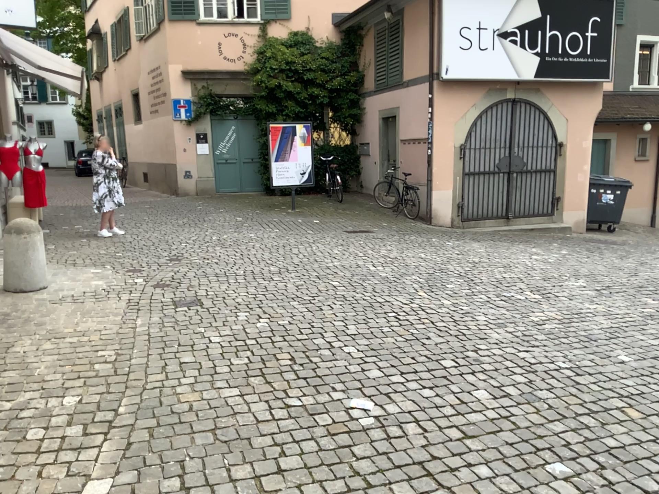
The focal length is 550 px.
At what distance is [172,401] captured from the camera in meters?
3.09

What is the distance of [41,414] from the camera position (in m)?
2.90

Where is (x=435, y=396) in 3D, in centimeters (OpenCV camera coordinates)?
(67, 90, 328)

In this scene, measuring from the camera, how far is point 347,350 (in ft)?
13.0

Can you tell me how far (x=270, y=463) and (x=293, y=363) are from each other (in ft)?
3.90

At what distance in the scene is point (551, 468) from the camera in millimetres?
2588

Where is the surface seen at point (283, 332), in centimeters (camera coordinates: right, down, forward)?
(-32, 67, 431)

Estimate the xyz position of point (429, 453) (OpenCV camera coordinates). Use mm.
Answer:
(520, 1009, 2676)

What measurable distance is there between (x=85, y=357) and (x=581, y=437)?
10.1 ft

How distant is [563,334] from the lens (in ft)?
14.7

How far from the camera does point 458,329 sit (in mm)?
4508

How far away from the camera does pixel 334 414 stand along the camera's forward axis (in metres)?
3.02

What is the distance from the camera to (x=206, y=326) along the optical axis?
14.3ft

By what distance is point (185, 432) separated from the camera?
9.12 feet

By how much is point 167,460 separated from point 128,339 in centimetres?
166

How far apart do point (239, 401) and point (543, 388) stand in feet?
6.23

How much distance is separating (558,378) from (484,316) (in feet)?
4.20
